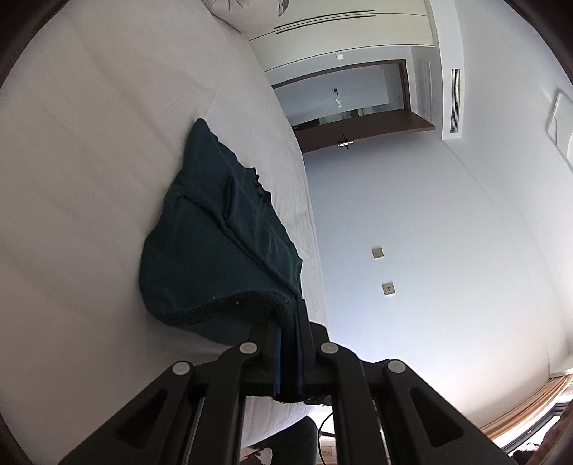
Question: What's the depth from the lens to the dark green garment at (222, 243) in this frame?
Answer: 324 mm or so.

